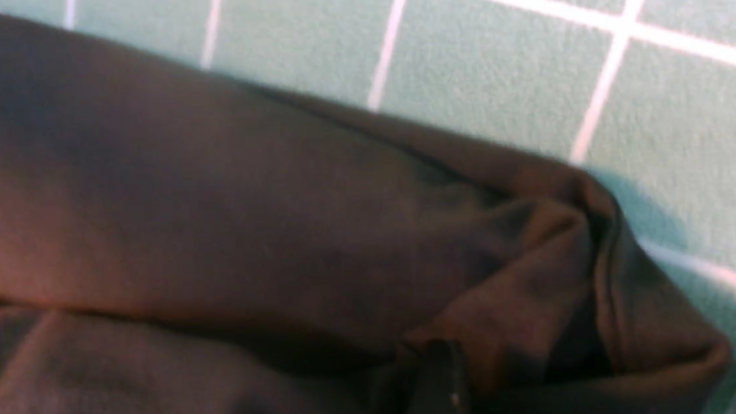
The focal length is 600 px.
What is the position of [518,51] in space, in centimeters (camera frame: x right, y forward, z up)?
(2.8, 11.2, 2.9)

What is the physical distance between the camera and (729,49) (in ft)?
0.32

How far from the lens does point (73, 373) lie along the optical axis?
0.14 meters

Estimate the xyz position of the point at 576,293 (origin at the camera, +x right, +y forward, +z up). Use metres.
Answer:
(0.038, 0.108, -0.016)

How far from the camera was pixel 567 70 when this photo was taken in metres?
0.11

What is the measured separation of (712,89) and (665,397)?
5.4 centimetres

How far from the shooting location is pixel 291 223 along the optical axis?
0.13m

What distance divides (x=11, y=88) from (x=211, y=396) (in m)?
0.09

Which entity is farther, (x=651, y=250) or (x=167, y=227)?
(x=167, y=227)

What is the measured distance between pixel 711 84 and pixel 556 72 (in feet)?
0.08

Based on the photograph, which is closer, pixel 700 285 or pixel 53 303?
pixel 700 285

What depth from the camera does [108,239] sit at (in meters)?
0.14

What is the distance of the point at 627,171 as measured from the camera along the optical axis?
0.11m

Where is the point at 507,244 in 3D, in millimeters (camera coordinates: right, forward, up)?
(27, 115, -7)

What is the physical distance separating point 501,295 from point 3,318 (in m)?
0.13

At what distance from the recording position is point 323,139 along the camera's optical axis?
0.13 meters

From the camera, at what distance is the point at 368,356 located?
0.13m

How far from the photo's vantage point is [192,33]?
0.14 m

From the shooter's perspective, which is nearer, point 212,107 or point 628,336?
point 628,336

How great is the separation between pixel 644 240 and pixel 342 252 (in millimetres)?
60

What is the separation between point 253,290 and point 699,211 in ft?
0.30
